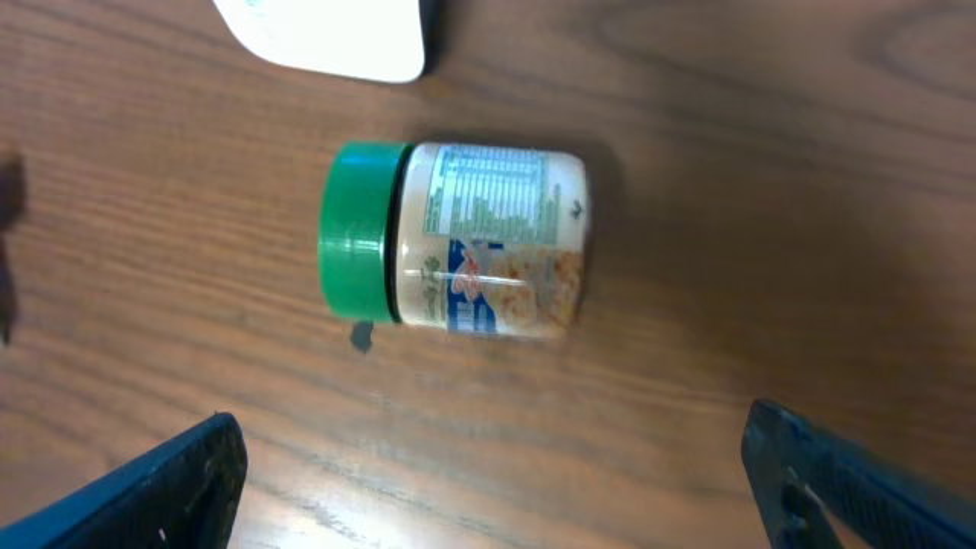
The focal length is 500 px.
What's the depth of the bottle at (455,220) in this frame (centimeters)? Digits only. 15.2
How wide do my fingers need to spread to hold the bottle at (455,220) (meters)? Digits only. 0.082
